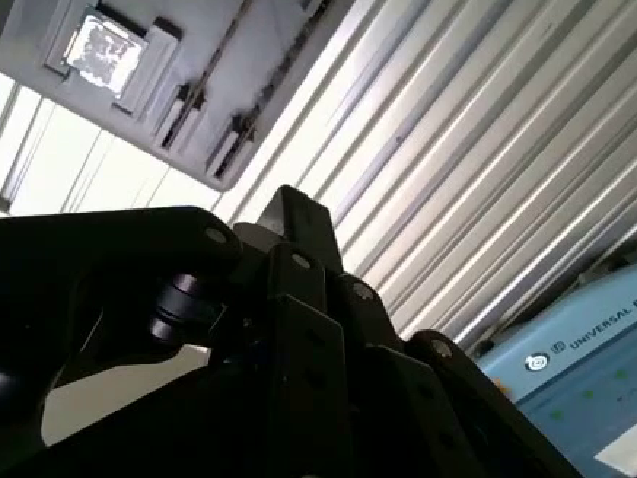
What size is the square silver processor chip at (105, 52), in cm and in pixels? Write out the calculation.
Actual size ≈ 3.6 cm
Endpoints: (74, 36), (135, 68)
Size in pixels = sqrt((135 - 74)^2 + (68 - 36)^2) = 69 px
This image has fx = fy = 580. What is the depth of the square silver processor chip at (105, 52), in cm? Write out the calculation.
Distance = focal length * actual size / size in pixels = 580 * 3.6 / 69 = 30.3 cm
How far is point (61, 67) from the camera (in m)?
0.327
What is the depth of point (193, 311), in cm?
10.9
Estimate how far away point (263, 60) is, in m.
0.333
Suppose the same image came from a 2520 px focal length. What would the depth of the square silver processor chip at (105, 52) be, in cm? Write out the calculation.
Distance = focal length * actual size / size in pixels = 2520 * 3.6 / 69 = 131.5 cm
